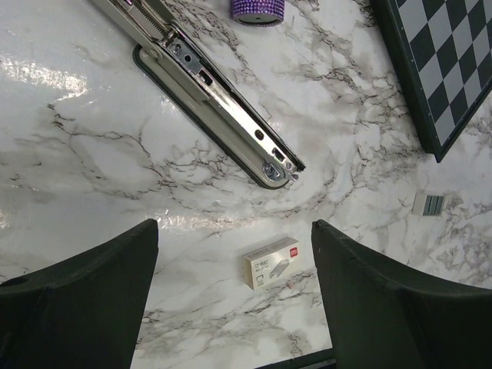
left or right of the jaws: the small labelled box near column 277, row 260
The small labelled box near column 277, row 260? right.

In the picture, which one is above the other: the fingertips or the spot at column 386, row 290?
The fingertips appear above the spot at column 386, row 290 in the picture.

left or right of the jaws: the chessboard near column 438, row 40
The chessboard near column 438, row 40? right.

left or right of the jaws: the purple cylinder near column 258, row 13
The purple cylinder near column 258, row 13? right.

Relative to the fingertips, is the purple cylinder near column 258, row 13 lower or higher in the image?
In the image, the purple cylinder near column 258, row 13 appears higher than the fingertips.

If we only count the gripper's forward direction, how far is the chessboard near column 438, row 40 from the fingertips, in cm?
25.0 centimetres from the fingertips.

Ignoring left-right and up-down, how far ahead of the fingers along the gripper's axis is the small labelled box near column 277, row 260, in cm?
4.4 centimetres.

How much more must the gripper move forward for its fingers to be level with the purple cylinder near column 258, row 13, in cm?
I'd say 13.9 centimetres.

